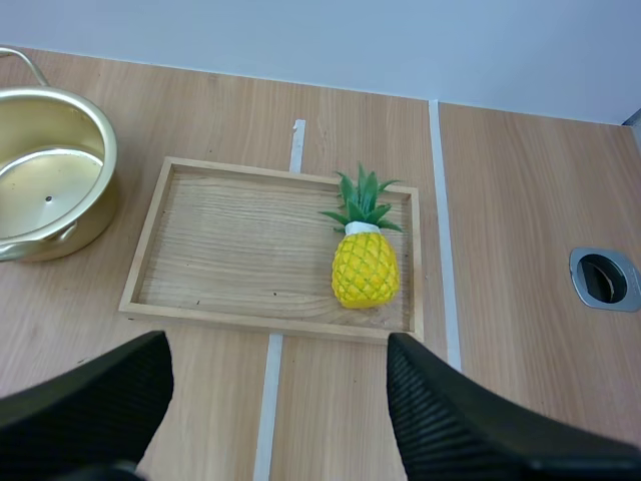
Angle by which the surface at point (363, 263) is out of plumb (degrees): 74°
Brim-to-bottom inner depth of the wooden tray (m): 0.016 meters
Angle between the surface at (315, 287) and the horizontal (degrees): 0°
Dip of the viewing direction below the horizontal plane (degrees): 64°
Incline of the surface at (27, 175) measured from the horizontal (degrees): 3°
